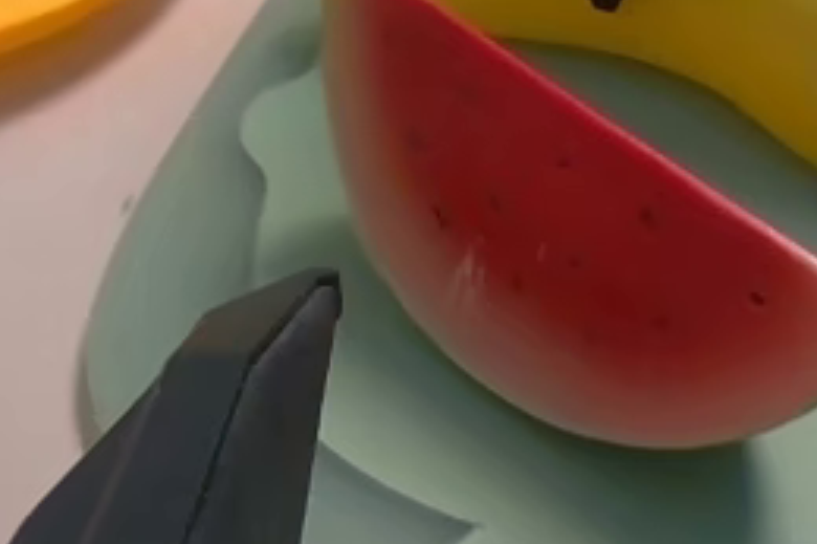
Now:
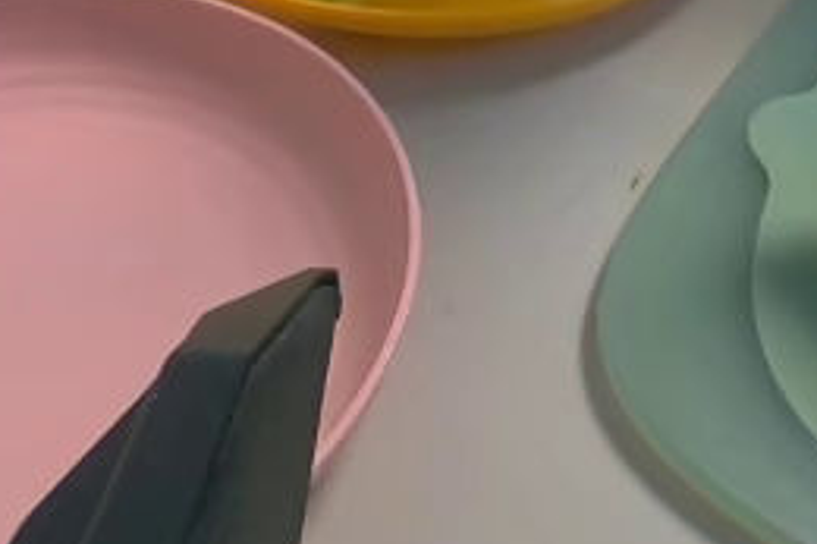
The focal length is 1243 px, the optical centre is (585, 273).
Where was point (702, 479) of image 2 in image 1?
hidden
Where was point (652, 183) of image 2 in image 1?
[141, 204]
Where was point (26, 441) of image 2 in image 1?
out of view
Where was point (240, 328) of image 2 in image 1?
on the gripper
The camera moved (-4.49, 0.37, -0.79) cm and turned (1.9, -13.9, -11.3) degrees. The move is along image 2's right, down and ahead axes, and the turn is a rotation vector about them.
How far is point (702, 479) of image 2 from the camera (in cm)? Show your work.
In image 1: hidden, so can't triangulate
Depth ≈ 26.0 cm
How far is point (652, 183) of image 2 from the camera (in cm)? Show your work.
In image 1: (141, 204)
Lens distortion: small
Corrected for the turn = (141, 204) rotated by (-1.9, 13.9, 11.3) degrees = (475, 195)
Disparity in x = 475 - 652 = -177 px
Pixels from centre = 475 - 585 = -110 px
Depth = (focal length · move right - pixels from centre · move ahead) / disparity = (1243 · (-4.49) - (-110) · (-0.79)) / (-177) = (-5581.07 - 86.9) / (-177) = -5667.97 / (-177) = 32.0 cm
